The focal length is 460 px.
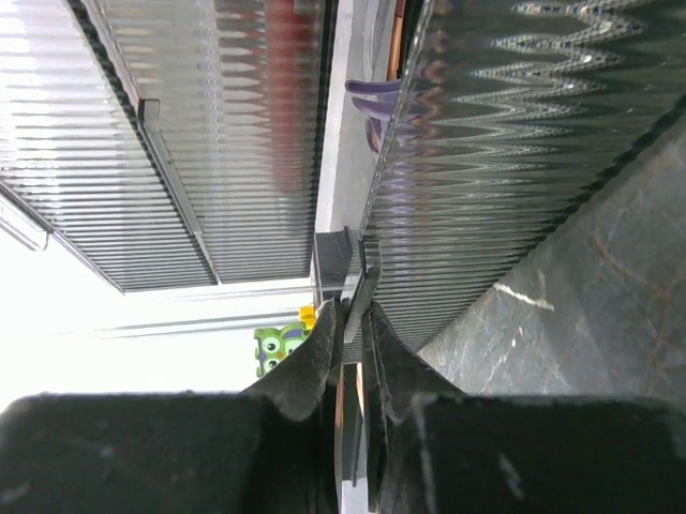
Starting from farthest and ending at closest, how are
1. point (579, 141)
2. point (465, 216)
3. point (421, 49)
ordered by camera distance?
1. point (465, 216)
2. point (579, 141)
3. point (421, 49)

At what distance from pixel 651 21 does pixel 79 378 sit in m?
1.050

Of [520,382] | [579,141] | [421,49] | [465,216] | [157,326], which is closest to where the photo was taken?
[421,49]

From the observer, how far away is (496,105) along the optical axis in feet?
0.261

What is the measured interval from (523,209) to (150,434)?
10.1 cm

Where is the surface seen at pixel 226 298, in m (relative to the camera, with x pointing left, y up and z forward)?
(0.226, -0.081, 0.915)

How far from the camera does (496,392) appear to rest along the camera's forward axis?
165mm

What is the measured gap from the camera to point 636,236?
0.095 m

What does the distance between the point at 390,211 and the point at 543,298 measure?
0.184 feet

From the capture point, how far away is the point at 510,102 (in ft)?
0.260

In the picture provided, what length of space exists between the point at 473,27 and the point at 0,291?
3.052 ft

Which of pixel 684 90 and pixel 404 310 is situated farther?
pixel 404 310

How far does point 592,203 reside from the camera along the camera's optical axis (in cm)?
10.8

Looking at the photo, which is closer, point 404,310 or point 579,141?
point 579,141

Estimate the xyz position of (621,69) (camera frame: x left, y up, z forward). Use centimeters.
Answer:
(-4.5, 3.1, 7.3)

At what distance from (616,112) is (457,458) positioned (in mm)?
78

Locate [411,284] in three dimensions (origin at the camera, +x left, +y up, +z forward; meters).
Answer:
(-0.023, -0.009, 0.152)

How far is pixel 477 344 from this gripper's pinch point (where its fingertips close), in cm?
6.0

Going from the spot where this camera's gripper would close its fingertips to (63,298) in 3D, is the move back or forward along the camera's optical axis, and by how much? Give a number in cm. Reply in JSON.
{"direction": "forward", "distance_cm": 68.0}

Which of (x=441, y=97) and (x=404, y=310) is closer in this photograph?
(x=441, y=97)

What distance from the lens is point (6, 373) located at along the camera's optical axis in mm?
908

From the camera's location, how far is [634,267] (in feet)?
0.314

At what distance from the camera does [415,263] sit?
0.138 meters

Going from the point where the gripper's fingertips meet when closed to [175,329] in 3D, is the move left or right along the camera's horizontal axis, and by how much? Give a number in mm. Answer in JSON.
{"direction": "left", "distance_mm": 347}

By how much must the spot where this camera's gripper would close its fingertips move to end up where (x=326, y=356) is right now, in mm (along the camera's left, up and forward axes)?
(7, -3, -53)

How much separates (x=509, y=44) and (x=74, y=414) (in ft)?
0.233

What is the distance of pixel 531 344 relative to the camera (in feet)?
0.458
